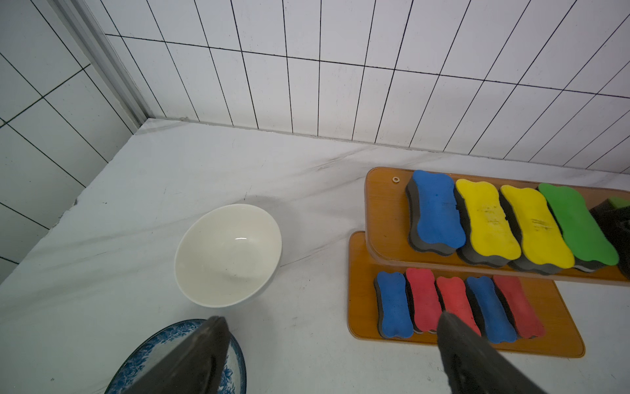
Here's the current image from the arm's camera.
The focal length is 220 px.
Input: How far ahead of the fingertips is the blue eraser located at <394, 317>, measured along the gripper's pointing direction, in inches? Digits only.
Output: 4.2
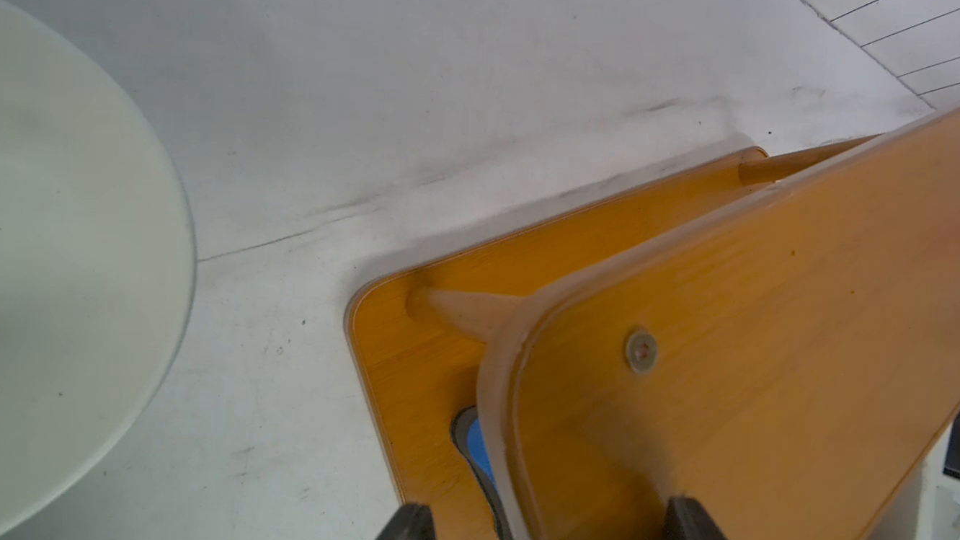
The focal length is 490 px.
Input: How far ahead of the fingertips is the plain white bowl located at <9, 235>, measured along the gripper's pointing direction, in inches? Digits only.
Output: 2.8
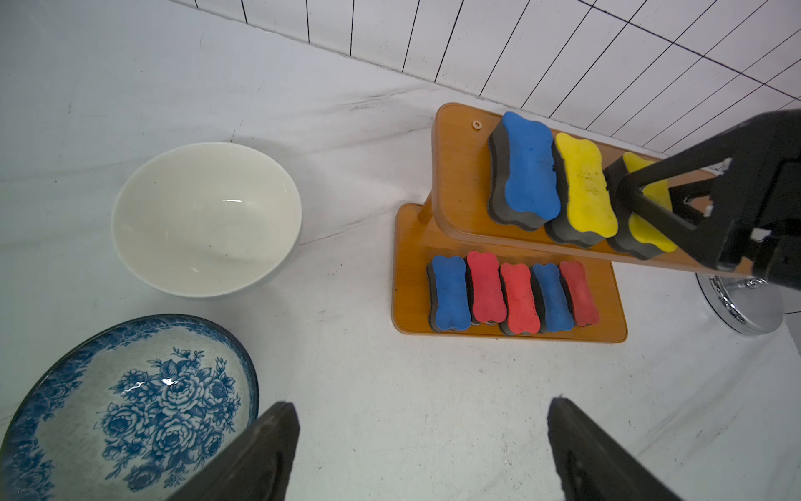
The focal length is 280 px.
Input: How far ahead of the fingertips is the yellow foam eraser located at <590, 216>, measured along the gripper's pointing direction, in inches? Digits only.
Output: 3.8
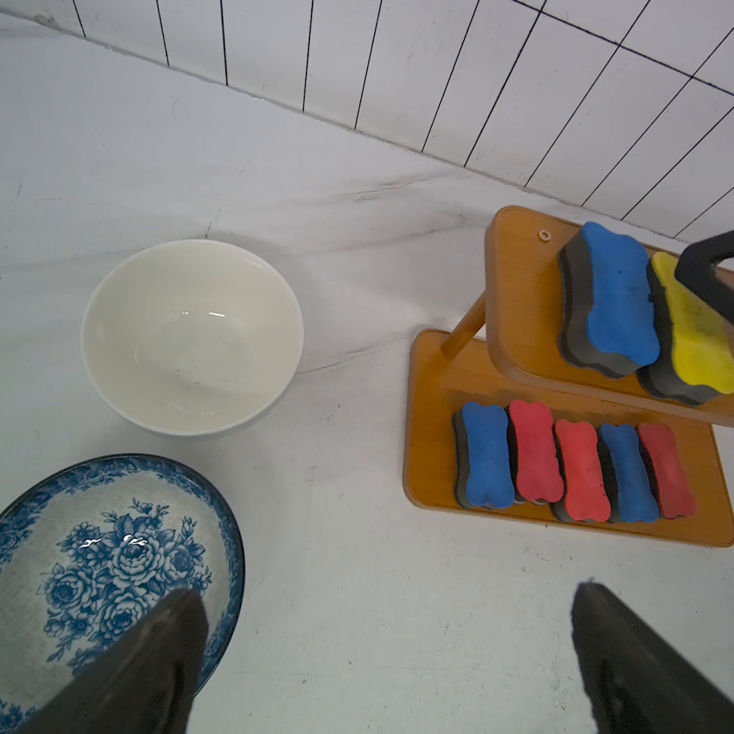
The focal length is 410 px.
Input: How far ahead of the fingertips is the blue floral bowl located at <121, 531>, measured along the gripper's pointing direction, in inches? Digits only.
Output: 4.2
